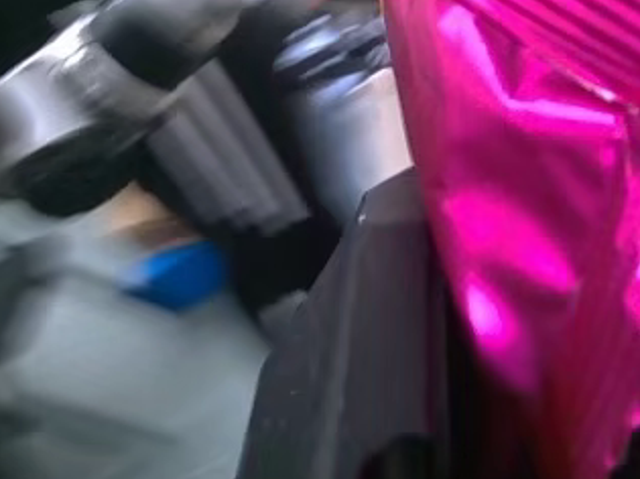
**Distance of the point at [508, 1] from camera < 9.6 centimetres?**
Yes.

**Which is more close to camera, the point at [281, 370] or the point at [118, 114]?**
point at [281, 370]

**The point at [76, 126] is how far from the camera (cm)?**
39.9

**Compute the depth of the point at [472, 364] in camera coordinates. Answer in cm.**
6.6

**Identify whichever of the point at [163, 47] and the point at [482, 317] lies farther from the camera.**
point at [163, 47]

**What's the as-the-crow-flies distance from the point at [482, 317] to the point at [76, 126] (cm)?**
36.4

